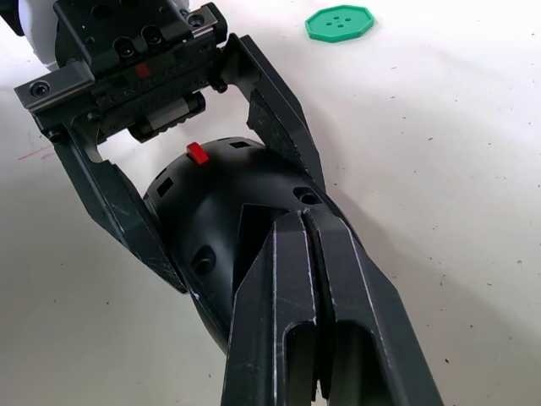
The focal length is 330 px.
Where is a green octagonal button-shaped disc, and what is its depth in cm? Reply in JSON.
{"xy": [335, 24], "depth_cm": 23.1}
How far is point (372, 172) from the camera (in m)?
0.15
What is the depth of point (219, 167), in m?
0.13
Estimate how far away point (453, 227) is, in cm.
12.7
